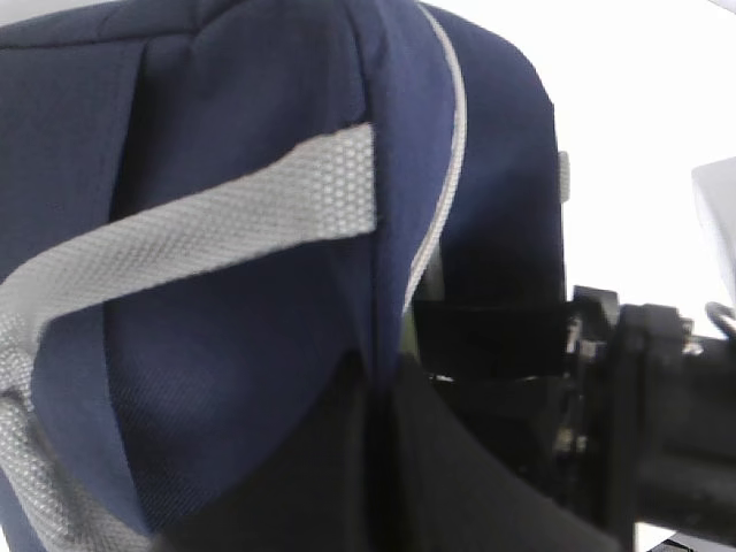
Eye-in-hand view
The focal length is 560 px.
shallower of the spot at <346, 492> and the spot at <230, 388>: the spot at <346, 492>
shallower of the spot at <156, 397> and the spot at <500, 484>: the spot at <500, 484>
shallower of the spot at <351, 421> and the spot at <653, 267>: the spot at <351, 421>
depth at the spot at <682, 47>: 59.3 cm
